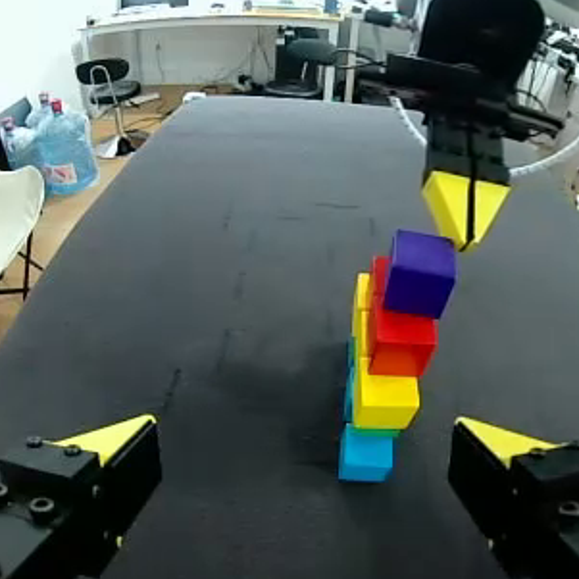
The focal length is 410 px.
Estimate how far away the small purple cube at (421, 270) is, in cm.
20.8
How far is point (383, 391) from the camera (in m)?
0.201
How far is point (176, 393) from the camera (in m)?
0.290
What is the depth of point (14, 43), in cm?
163.7
